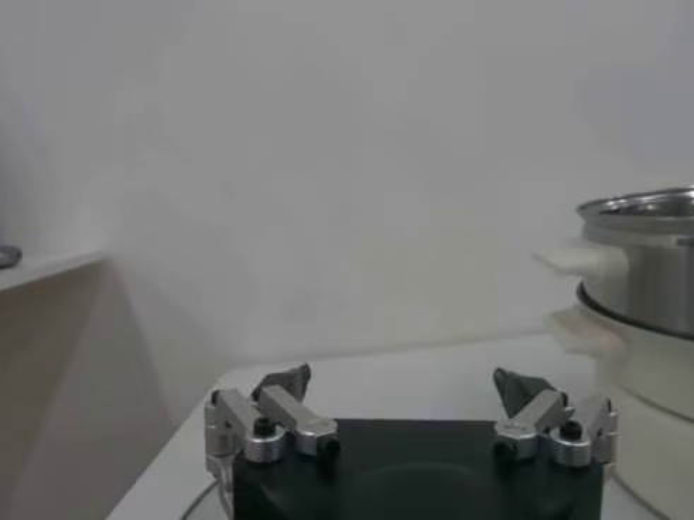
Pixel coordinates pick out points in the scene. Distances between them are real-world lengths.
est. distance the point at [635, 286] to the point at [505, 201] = 38.3 cm
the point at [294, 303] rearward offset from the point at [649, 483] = 41.0 cm
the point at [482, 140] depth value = 64.5 cm
